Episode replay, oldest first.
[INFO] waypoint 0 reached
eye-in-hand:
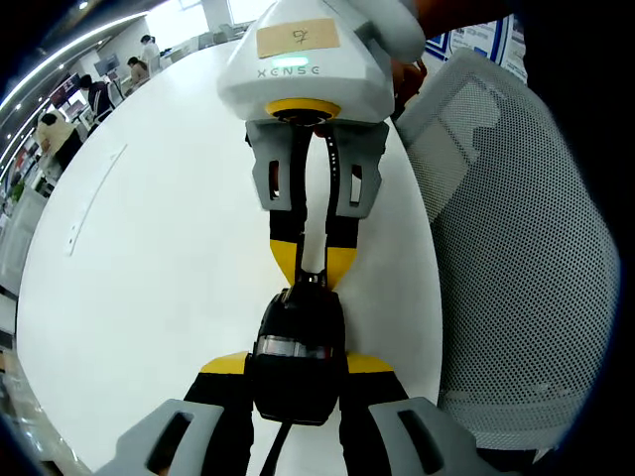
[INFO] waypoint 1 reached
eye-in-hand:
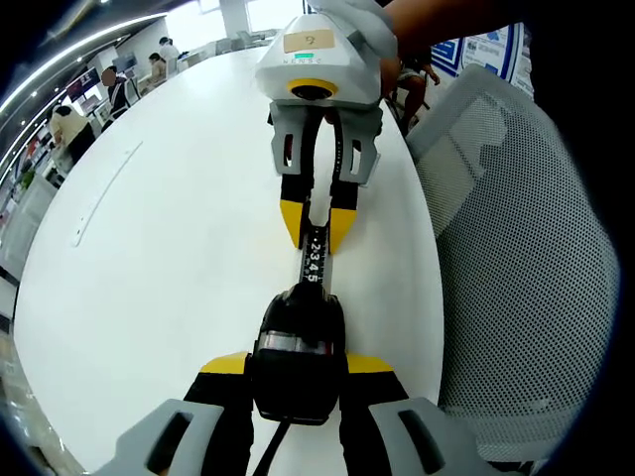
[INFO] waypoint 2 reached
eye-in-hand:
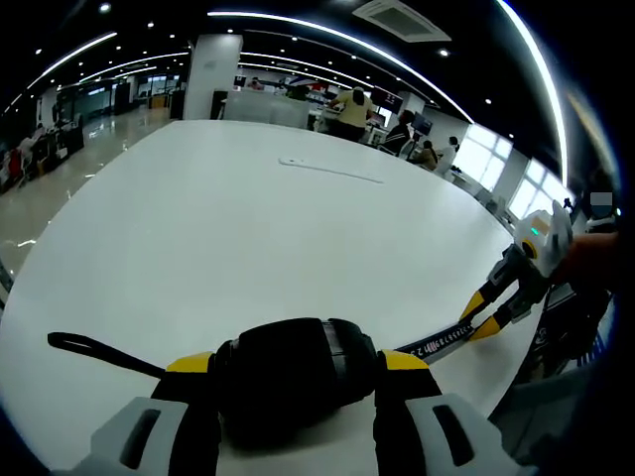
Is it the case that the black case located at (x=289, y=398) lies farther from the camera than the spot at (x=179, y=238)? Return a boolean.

False

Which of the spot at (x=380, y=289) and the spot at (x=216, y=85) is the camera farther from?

The spot at (x=216, y=85).

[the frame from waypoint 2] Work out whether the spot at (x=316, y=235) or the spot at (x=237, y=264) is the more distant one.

The spot at (x=316, y=235).

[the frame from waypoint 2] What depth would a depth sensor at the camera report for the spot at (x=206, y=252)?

20.5 centimetres.

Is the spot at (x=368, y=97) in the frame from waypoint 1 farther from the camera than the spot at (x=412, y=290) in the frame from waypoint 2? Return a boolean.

False

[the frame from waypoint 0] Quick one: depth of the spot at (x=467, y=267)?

18.2 centimetres.

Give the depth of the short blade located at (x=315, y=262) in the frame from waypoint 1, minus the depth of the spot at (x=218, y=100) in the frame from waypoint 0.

-16.4 centimetres.

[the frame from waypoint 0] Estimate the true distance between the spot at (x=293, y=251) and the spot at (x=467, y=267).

19.2 centimetres.

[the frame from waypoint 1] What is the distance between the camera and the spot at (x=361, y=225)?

21.1 centimetres.

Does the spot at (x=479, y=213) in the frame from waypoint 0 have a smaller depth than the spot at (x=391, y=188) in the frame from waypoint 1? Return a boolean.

True

